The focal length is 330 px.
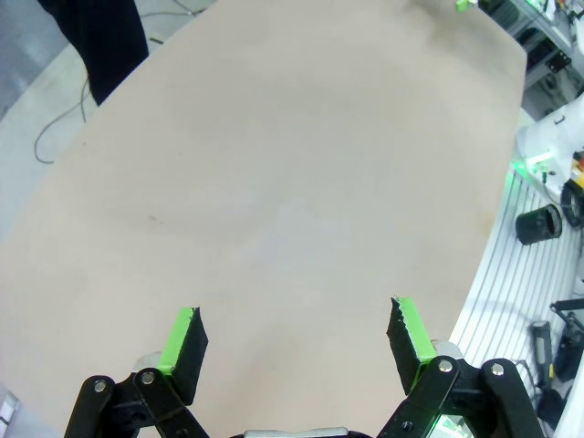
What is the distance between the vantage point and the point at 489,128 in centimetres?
54.2

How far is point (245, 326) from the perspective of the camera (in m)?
0.378

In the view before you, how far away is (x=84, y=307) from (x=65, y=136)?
1350mm

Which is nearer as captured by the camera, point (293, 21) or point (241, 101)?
point (241, 101)

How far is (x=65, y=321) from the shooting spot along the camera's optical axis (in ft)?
1.083

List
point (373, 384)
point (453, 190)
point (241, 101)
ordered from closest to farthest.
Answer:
point (373, 384)
point (241, 101)
point (453, 190)

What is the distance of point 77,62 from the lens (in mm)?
1367

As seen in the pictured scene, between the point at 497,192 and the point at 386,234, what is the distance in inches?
10.05

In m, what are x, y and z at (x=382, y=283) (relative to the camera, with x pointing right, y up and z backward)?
(0.121, -0.079, -0.425)

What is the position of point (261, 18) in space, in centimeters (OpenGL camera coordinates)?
(-5.1, 34.7, -48.6)

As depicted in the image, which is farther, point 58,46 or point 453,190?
point 58,46

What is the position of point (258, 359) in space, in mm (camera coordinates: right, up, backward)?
(-39, -163, -372)

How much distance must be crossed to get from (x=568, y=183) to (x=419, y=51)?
0.720 meters

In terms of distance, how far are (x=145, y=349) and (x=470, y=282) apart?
1.531 feet

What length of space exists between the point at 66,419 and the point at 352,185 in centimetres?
50.3

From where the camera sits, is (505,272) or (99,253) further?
(505,272)

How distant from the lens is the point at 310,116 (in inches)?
18.05

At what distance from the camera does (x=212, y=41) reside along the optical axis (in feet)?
1.494

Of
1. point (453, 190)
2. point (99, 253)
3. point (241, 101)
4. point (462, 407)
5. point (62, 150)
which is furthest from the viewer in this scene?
point (62, 150)

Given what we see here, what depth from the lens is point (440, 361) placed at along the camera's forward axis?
0.090 metres

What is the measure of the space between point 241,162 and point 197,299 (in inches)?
7.14

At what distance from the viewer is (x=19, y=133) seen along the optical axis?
1.220 metres

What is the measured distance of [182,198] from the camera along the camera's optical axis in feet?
1.298
